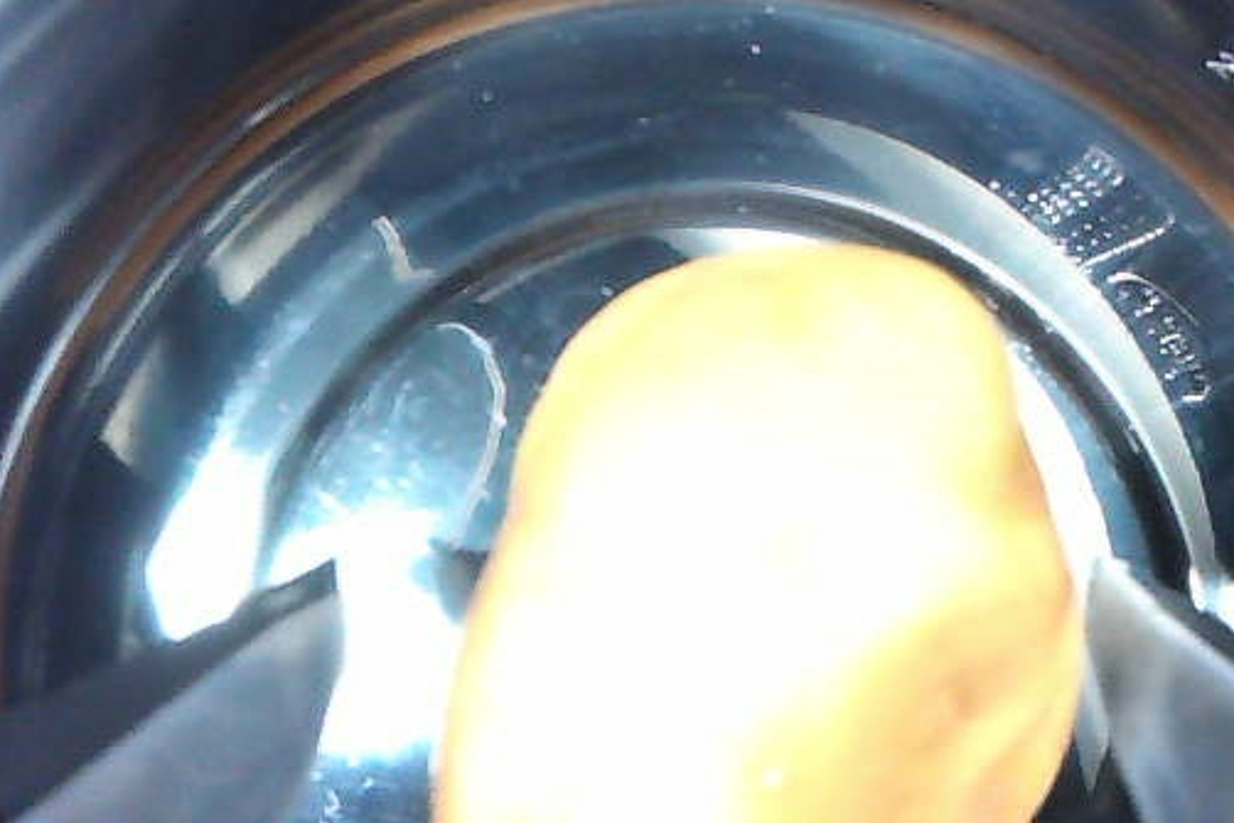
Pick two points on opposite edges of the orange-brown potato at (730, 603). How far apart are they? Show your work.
True span ≈ 5.9 cm
Edge pixels: (470, 603), (1082, 603)
Span in the image = 1082 − 470 = 612 px
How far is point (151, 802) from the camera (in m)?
0.084
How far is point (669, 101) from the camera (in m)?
0.155
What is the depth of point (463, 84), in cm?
14.7
